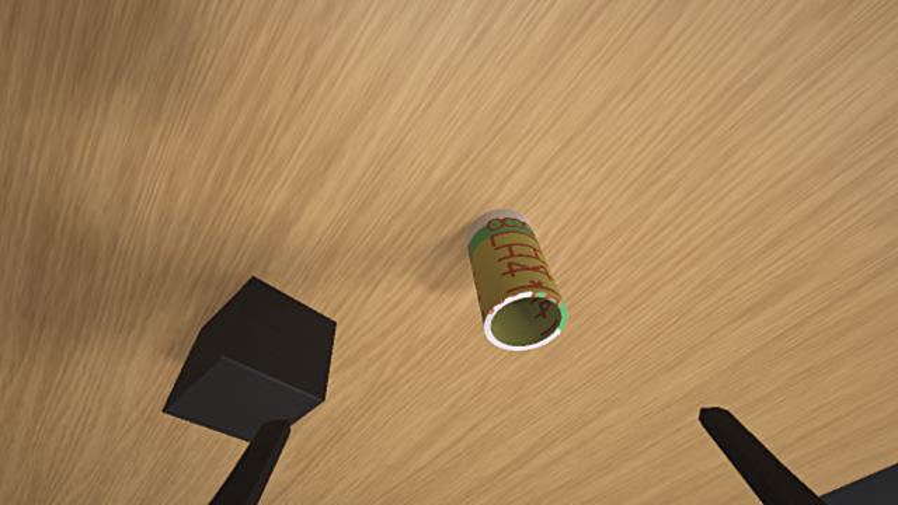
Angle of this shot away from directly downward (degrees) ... 38°
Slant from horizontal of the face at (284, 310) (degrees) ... 90°
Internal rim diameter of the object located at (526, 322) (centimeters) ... 3cm
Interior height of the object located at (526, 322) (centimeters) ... 5cm
